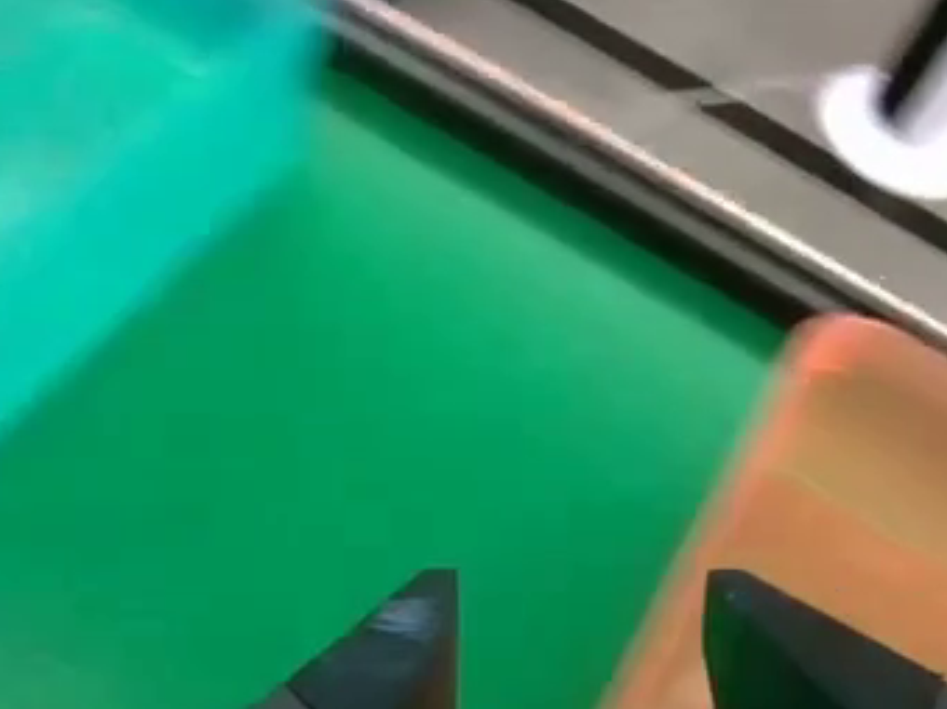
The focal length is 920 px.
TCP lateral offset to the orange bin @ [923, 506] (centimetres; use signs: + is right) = 10.9
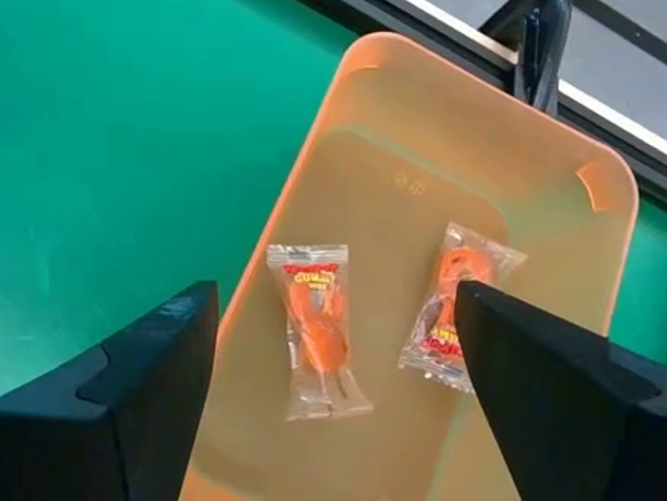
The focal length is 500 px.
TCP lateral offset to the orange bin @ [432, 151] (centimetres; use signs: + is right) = 5.1
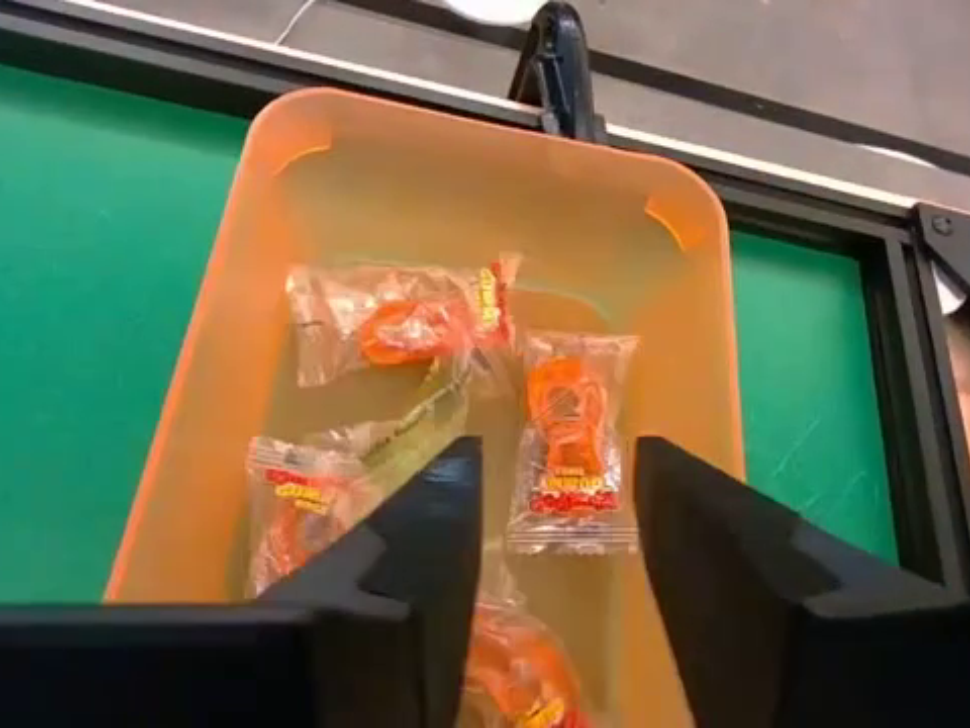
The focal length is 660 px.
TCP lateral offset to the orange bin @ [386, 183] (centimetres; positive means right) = -4.8
